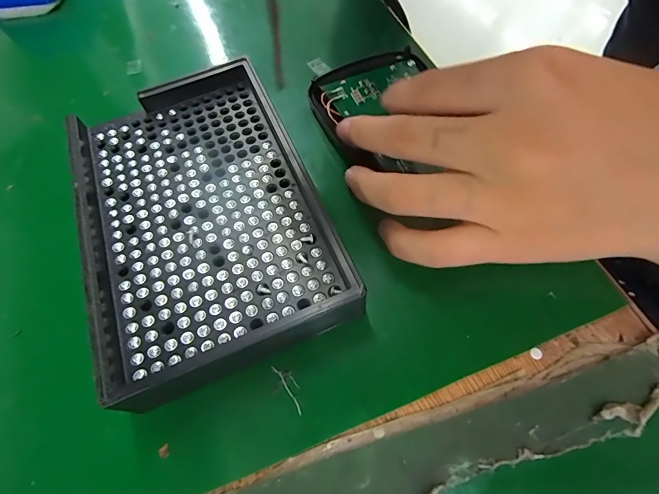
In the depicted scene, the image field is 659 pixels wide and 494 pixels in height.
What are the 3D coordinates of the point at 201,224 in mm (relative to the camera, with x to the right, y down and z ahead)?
(-52, -9, 152)

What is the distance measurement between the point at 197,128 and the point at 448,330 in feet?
0.471

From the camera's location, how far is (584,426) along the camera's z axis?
0.120m

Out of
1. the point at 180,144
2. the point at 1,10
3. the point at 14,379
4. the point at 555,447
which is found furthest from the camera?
the point at 14,379

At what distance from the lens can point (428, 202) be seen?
0.428 feet

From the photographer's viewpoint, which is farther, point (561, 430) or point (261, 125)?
point (261, 125)

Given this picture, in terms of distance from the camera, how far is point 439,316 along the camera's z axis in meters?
0.141

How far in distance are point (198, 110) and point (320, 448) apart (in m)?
0.159

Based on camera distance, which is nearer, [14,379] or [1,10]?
[1,10]

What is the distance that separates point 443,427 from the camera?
0.124 meters

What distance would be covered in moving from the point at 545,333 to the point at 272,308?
10.0 centimetres

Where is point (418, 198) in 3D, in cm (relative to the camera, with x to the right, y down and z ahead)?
(3.2, -1.7, 13.1)

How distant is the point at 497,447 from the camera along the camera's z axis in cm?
11.9

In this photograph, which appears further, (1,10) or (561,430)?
(1,10)

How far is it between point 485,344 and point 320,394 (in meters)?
0.062

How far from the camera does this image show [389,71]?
0.645ft

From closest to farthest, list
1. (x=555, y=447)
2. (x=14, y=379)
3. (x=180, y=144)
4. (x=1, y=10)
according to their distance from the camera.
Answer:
(x=555, y=447) → (x=180, y=144) → (x=1, y=10) → (x=14, y=379)

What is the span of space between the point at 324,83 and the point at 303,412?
0.521ft

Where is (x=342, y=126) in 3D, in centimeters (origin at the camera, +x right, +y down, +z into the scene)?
(0.6, -5.6, 17.1)

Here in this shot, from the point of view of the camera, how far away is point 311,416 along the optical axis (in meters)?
0.129

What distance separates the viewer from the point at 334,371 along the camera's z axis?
0.444ft

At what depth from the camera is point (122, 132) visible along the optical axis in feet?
0.589

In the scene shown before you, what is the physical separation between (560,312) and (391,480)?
0.086 metres
